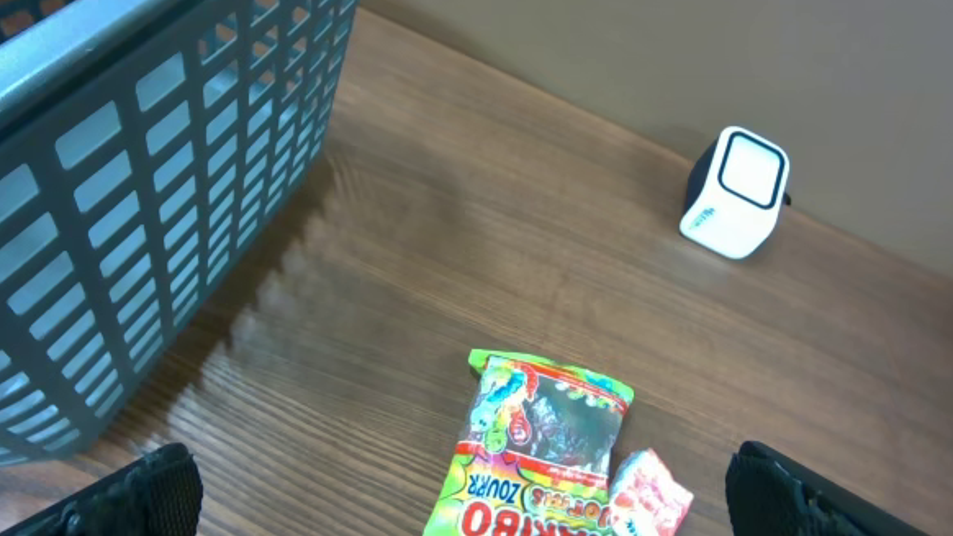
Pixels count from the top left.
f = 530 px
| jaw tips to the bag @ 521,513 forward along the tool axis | 17.8cm |
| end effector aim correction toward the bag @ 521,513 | right: 3.6cm; down: 21.9cm |
